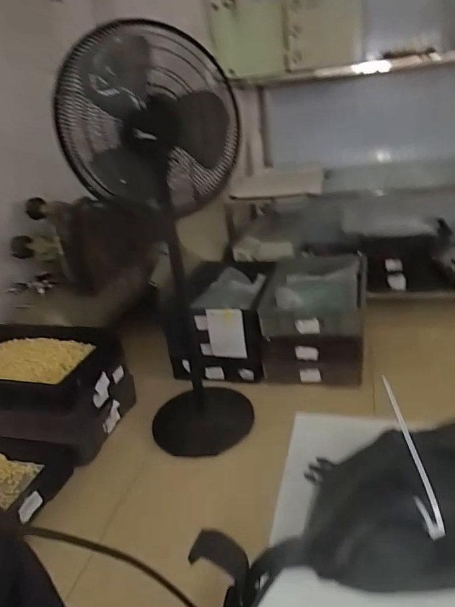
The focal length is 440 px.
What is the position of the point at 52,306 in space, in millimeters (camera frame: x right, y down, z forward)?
(-758, 17, 1921)

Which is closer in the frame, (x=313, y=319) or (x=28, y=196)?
(x=313, y=319)

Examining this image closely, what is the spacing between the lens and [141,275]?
2057mm

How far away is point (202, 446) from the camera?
1.488 metres

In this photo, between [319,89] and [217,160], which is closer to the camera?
[217,160]

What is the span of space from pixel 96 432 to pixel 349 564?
55.29 inches

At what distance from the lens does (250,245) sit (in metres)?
2.225

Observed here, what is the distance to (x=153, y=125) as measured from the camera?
3.462 ft

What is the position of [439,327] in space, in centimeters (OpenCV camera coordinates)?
(106.3, 12.0, 214.0)

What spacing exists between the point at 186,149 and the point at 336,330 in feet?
2.899

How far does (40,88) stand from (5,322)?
0.910 m

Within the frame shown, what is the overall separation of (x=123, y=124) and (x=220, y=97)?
237mm

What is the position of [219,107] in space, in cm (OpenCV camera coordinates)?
(-1.8, -45.4, 104.3)

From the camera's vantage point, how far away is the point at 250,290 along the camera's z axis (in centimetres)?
212.0

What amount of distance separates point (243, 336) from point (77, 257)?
2.801 ft

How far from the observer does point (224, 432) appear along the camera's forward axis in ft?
4.931

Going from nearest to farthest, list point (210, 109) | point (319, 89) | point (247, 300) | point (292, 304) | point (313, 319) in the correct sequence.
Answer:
point (210, 109) → point (313, 319) → point (292, 304) → point (247, 300) → point (319, 89)

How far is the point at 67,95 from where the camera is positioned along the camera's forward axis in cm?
105.6

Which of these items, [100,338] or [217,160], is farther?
[100,338]

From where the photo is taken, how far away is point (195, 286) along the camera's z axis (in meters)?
2.199

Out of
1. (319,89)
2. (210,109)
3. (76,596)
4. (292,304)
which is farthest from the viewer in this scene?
(319,89)

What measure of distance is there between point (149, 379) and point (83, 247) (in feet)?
2.201

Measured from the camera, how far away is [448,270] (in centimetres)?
211.9
